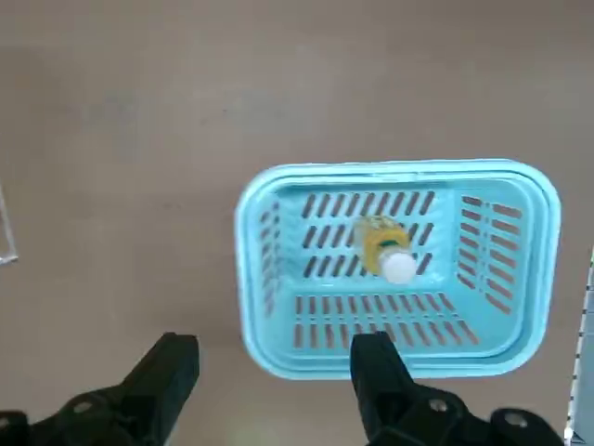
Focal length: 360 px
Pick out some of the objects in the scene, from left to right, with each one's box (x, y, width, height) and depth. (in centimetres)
1. clear plastic object: [0, 188, 18, 78]; 55.9 cm
2. light blue plastic basket: [236, 160, 325, 219]; 45.5 cm
3. small yellow bottle: [355, 216, 62, 68]; 41.7 cm

